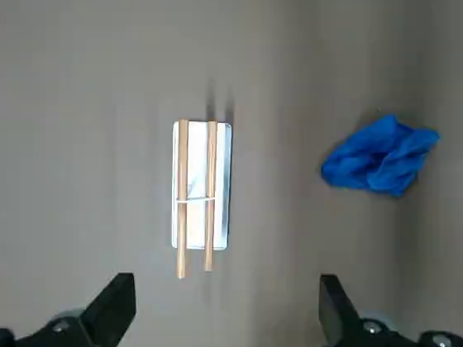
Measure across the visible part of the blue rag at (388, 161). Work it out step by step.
Physical size: about 14.7 cm
Opposite edges: (349, 137), (414, 177)
Apparent size = sqrt((414 - 349)^2 + (177 - 137)^2) = 76 px
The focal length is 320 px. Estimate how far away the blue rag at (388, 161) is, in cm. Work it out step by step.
Distance = focal length * physical size / apparent size = 320 * 14.7 / 76 = 61.9 cm
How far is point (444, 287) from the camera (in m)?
0.644
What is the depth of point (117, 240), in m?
0.615
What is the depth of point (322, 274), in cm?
63.5
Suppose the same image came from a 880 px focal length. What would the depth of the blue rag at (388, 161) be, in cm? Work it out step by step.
Distance = focal length * physical size / apparent size = 880 * 14.7 / 76 = 170.2 cm
